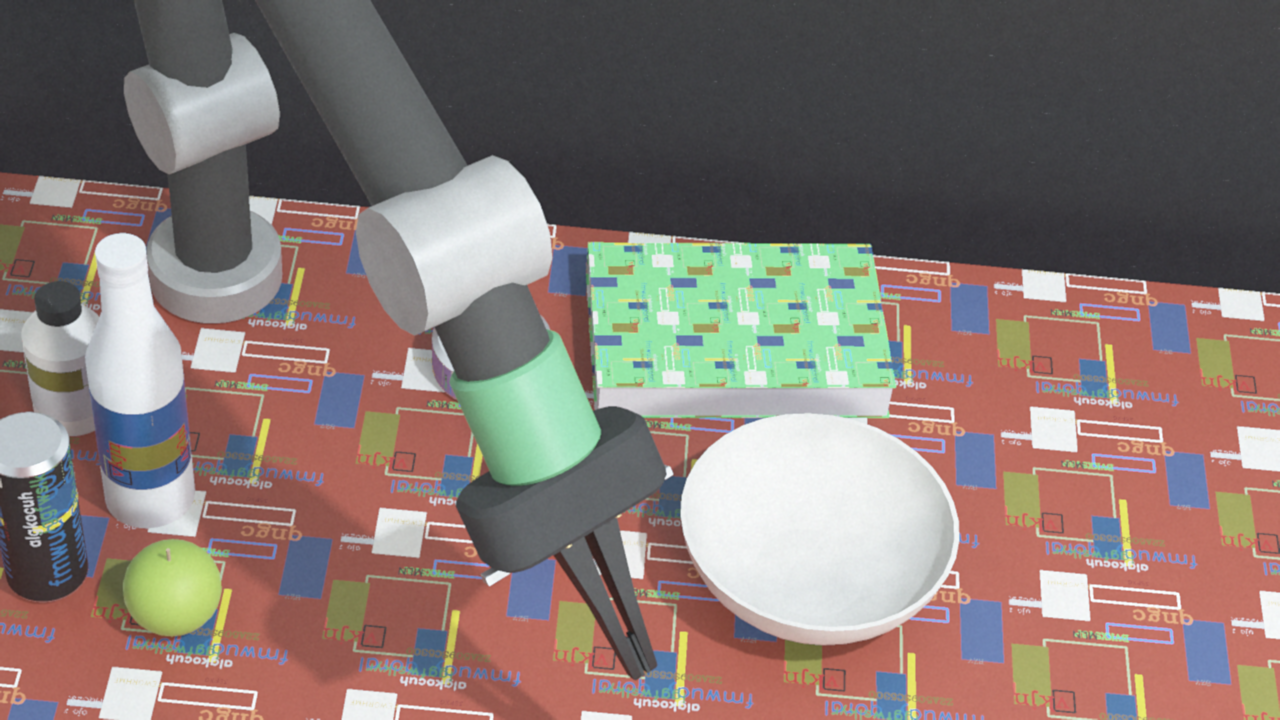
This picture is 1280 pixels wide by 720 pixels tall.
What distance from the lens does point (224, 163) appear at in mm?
1684

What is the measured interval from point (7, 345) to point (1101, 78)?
0.881 m

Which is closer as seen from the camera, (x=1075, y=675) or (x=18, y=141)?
(x=1075, y=675)

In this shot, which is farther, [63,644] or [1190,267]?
[1190,267]

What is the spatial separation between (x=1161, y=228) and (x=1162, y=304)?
253mm

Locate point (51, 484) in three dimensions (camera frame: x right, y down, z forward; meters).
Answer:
(-0.363, 0.077, 1.509)

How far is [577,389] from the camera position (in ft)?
4.451

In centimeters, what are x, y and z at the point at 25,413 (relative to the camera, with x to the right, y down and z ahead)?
(-38.2, 3.3, 152.3)

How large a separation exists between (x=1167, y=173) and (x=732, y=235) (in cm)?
37.3

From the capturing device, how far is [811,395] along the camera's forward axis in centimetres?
173.1

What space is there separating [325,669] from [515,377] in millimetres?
335

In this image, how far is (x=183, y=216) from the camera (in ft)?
5.646

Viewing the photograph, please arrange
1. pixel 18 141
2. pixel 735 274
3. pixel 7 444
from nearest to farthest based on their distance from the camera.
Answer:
pixel 7 444 < pixel 735 274 < pixel 18 141

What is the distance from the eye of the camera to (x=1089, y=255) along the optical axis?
2116 millimetres

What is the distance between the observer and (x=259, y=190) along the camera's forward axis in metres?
2.125

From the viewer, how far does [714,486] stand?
1650mm

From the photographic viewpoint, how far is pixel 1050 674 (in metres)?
1.606
